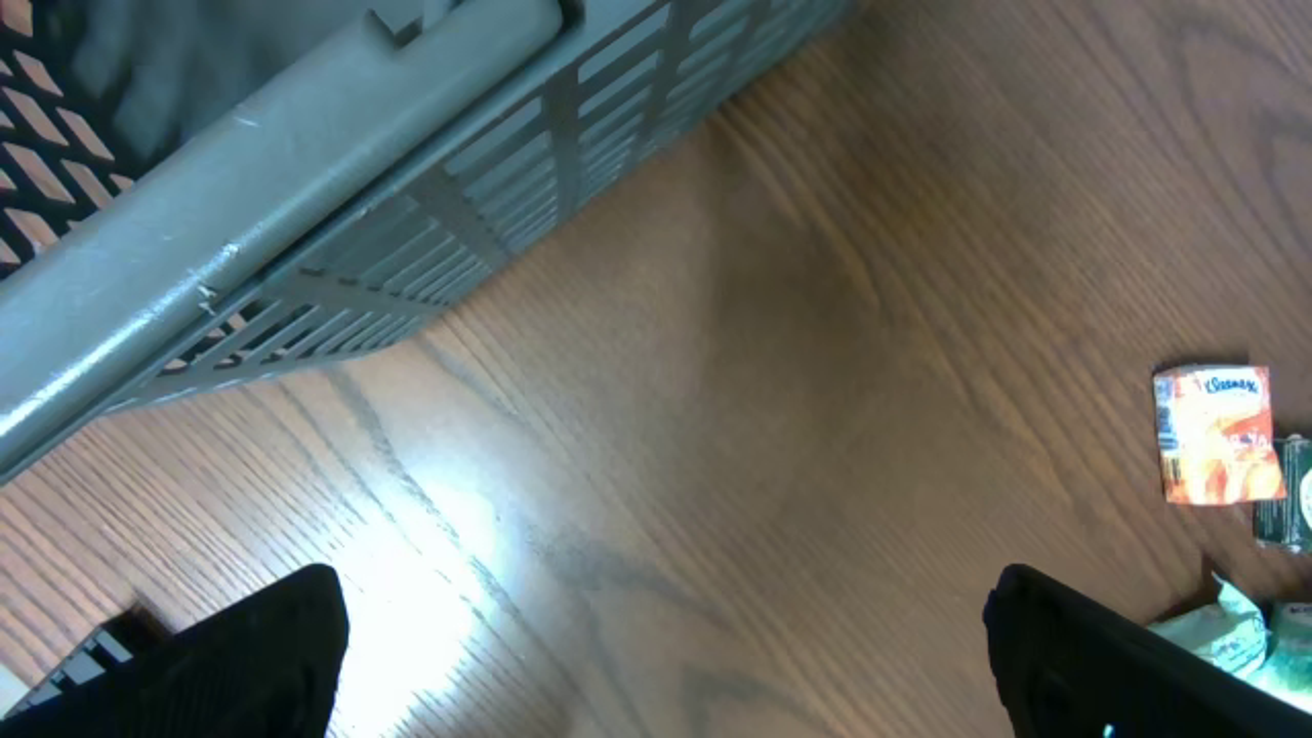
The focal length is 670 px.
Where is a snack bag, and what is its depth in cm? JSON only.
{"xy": [1214, 398], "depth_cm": 35.3}
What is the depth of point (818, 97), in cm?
36.9
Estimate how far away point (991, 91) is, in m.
0.377
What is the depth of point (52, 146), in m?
0.278
